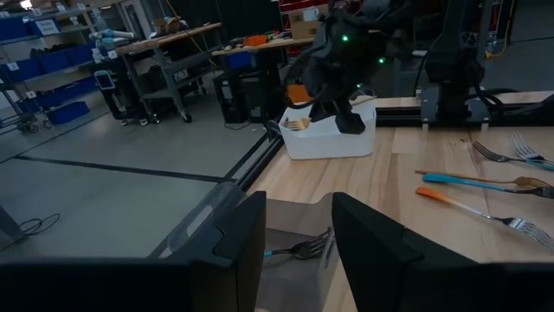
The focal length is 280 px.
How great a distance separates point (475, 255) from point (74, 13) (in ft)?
20.378

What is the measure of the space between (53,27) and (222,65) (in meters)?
3.343

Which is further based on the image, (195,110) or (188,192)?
(195,110)

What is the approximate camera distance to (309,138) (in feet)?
1.867

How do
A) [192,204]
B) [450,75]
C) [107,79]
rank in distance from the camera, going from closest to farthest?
[450,75] → [192,204] → [107,79]

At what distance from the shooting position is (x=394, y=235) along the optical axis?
70 millimetres

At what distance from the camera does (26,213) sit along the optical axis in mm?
2334

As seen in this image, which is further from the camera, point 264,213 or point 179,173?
point 179,173

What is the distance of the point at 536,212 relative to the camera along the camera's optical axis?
36.8cm

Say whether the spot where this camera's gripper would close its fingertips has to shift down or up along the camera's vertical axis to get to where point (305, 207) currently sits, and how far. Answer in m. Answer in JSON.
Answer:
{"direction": "down", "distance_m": 0.049}

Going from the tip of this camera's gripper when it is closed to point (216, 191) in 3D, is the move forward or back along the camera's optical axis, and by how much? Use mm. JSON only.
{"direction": "forward", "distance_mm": 317}

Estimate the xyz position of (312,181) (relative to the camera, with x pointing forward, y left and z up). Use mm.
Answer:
(532, -65, -43)

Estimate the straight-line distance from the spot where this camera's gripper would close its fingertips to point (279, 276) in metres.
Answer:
0.285

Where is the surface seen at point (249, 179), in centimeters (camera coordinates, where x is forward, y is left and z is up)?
(55.9, 5.8, -4.2)

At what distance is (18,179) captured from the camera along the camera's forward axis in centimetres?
299.0

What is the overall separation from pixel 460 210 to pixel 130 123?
4313 mm

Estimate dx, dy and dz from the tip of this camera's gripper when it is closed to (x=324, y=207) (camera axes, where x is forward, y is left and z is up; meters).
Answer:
(0.264, -0.050, -0.046)

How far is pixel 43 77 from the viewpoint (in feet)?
14.766

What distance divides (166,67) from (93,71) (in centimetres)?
100.2

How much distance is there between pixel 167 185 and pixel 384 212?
2162mm

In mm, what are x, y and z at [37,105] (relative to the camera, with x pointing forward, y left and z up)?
(4368, 3800, 839)

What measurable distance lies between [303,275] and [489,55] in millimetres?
4131

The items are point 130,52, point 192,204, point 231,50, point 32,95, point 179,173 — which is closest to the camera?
point 192,204

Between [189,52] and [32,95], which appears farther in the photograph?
[32,95]

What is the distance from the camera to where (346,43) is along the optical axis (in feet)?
1.352

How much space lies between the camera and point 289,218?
414 millimetres

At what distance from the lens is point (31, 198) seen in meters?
2.552
